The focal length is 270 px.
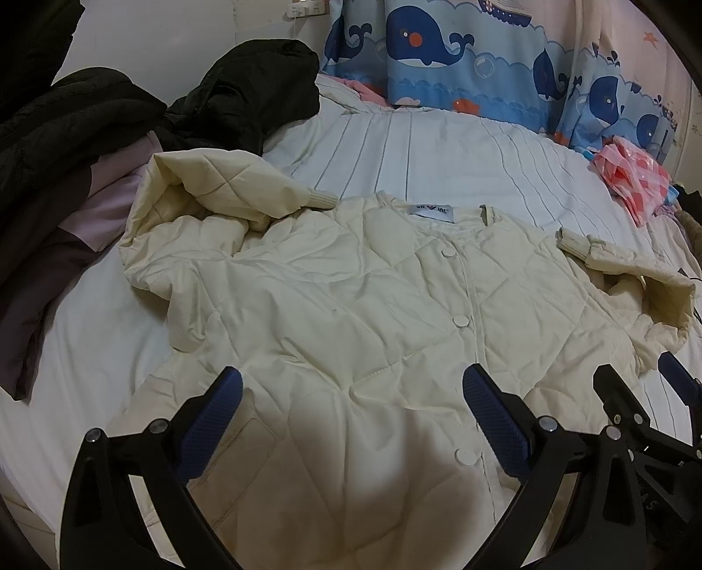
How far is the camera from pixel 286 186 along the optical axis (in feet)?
0.794

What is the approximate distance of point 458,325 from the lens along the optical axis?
0.594 ft

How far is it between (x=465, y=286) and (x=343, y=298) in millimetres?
98

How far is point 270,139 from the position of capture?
52.2cm

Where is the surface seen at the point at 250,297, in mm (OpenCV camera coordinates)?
(-67, 2, 169)

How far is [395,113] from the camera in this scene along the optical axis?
636 mm

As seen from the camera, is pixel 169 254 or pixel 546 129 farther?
pixel 546 129

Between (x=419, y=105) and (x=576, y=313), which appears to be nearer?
(x=576, y=313)

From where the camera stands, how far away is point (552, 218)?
0.340 metres

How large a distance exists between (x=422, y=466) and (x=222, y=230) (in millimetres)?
243

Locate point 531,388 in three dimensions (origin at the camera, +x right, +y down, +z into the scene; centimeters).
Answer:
(12.4, 6.6, 14.9)

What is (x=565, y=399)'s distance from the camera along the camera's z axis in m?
0.134

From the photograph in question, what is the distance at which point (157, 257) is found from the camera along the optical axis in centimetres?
18.1

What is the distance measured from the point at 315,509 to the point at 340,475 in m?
0.023

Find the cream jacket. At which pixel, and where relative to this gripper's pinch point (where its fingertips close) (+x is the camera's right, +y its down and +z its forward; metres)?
(351, 307), offset (0.000, -0.026, 0.052)

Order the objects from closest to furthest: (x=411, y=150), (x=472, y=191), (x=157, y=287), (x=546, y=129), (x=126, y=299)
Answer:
(x=157, y=287) → (x=126, y=299) → (x=472, y=191) → (x=411, y=150) → (x=546, y=129)

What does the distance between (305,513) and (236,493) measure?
0.130 feet

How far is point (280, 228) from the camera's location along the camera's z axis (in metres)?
0.256
